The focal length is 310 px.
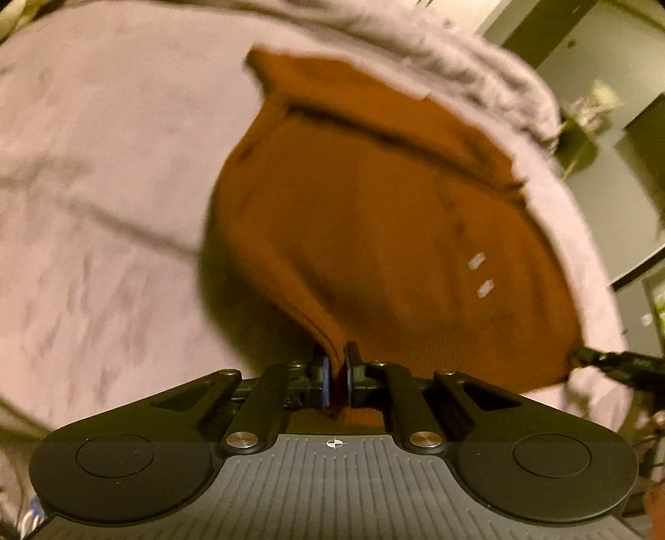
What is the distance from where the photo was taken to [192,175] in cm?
21.0

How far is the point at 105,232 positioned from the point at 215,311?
0.314 feet

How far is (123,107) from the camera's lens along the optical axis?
0.213 metres

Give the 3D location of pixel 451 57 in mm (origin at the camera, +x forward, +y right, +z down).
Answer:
(578, 284, -527)

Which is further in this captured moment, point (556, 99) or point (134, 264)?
point (556, 99)

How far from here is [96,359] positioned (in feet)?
0.446

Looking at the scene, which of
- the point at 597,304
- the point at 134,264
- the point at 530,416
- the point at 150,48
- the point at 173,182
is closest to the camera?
the point at 530,416

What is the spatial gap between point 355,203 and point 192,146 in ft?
0.477

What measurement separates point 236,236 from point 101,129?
0.178 metres

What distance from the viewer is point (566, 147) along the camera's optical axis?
1.855 meters

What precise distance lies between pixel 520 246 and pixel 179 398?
0.403m

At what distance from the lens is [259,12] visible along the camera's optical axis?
0.458 meters

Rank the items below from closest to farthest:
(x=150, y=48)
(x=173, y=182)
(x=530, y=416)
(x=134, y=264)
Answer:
(x=530, y=416)
(x=134, y=264)
(x=173, y=182)
(x=150, y=48)

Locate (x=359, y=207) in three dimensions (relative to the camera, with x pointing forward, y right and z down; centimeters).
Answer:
(24.7, 2.1, -5.5)

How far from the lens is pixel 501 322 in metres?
0.264

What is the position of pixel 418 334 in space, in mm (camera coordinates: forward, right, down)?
(218, 61, 43)

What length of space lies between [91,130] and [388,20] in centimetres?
63.4

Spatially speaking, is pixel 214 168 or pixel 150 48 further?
pixel 150 48

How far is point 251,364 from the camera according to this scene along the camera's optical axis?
17.7cm

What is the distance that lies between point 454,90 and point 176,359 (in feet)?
2.617

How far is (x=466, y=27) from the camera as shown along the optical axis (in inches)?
61.99

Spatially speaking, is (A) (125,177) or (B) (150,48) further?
(B) (150,48)

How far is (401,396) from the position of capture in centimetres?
8.0
